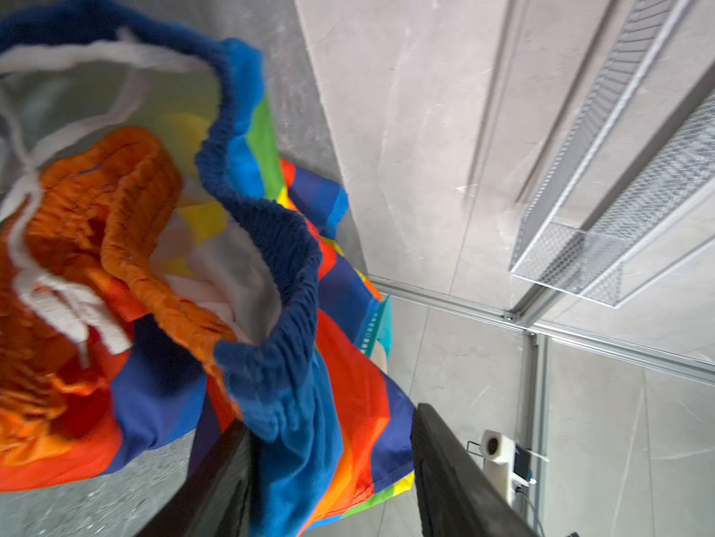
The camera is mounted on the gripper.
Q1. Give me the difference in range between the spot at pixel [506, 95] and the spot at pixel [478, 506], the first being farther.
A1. around 11.4 inches

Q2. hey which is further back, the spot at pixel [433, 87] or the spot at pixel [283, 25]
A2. the spot at pixel [433, 87]

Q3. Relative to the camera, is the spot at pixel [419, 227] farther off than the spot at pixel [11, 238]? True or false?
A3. true

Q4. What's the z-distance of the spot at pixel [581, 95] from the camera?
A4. around 13.0 inches

